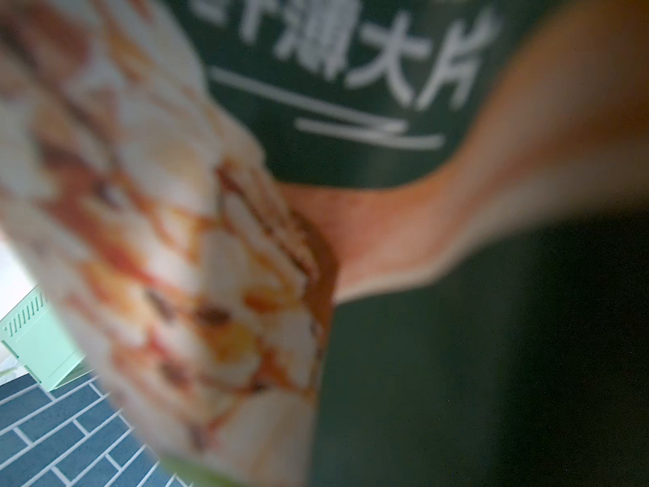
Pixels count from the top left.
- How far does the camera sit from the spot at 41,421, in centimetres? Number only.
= 48.3
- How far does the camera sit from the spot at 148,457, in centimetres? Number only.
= 57.4
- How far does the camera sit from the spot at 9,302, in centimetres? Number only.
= 31.0
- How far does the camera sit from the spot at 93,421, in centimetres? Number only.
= 54.4
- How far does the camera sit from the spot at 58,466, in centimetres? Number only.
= 46.0
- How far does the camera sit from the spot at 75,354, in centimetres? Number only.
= 31.5
